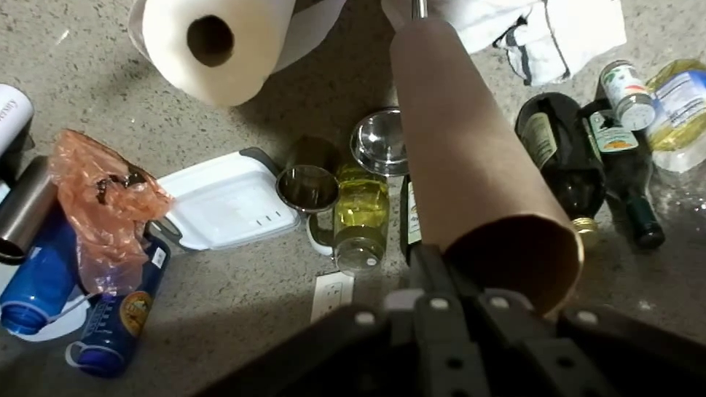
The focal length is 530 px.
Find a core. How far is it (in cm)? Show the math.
Pixel: (465, 140)
Edge pixels: (416, 206), (520, 142)
Size in the image = sqrt((520 - 416)^2 + (206 - 142)^2) = 122 px
Real size: about 4.2 cm
Distance = focal length * real size / size in the image = 530 * 4.2 / 122 = 18.2 cm
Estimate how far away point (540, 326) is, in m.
0.12
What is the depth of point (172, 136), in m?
0.90
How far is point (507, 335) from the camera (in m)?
0.11
